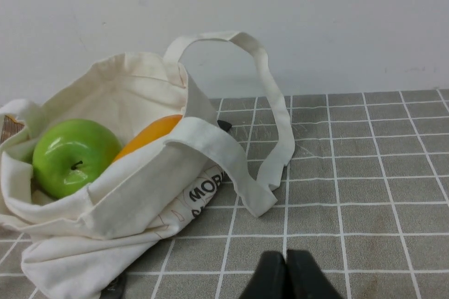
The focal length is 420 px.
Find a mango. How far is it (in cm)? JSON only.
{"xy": [150, 134], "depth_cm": 37.7}
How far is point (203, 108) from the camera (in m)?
0.393
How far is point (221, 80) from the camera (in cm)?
59.2
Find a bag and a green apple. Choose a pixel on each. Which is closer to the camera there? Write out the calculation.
Bag: pixel (120, 203), depth ≈ 32.0 cm
Green apple: pixel (73, 157), depth ≈ 37.5 cm
Comparison: 32.0 < 37.5
Answer: bag
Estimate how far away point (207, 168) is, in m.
0.398
